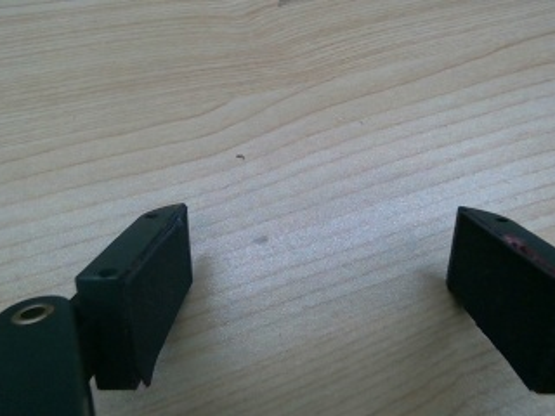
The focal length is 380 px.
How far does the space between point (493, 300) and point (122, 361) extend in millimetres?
69

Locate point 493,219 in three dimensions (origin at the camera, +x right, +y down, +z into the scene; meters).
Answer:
(0.047, 0.002, 0.080)

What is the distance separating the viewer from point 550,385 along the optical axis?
0.060 meters

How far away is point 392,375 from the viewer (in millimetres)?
97

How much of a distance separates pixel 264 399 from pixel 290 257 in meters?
0.039

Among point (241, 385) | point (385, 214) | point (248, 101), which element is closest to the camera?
point (241, 385)

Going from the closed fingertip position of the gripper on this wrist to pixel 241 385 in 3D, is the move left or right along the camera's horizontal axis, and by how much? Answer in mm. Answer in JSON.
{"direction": "left", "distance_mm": 21}

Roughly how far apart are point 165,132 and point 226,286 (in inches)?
2.38

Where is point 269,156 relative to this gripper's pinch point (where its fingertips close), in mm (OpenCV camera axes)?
(-14, -25, 15)

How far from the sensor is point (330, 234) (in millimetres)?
115

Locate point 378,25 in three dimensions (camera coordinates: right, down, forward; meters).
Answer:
(0.044, -0.079, 0.160)

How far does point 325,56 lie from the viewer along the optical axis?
0.496 ft

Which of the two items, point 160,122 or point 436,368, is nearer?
point 436,368

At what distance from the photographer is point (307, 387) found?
0.096 m

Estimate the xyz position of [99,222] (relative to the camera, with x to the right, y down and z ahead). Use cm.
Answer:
(-5.5, 0.5, 11.8)

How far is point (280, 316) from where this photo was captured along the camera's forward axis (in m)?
0.104

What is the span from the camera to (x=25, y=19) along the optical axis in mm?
162

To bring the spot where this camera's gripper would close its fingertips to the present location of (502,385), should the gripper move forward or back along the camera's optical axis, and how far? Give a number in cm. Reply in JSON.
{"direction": "back", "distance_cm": 1.9}

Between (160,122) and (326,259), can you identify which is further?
(160,122)

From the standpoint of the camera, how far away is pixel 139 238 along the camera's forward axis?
2.97 inches

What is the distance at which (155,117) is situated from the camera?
0.448 feet

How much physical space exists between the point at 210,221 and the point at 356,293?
0.049 metres

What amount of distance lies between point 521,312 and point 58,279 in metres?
0.115

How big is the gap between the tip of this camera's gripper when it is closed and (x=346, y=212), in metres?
0.013

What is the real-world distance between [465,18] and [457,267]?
123 mm

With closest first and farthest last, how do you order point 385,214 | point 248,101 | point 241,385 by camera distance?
1. point 241,385
2. point 385,214
3. point 248,101

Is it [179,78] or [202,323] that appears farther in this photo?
[179,78]
